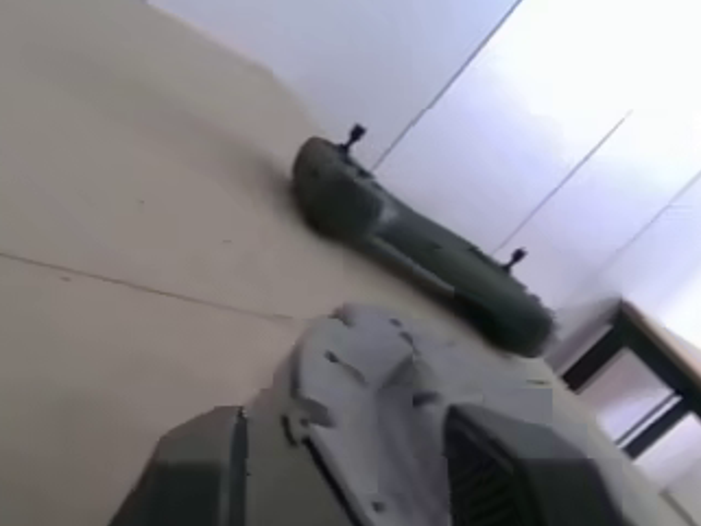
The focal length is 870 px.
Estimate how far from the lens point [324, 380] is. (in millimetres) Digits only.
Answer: 123
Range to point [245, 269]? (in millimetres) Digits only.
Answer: 347
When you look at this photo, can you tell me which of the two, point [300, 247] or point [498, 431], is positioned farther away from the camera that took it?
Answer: point [300, 247]
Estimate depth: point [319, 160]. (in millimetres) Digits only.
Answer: 473
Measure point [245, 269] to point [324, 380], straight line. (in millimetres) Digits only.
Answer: 228
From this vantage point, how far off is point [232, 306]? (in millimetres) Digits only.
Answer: 308
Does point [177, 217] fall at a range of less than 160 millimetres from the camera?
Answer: No.
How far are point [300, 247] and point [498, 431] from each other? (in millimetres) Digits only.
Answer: 346
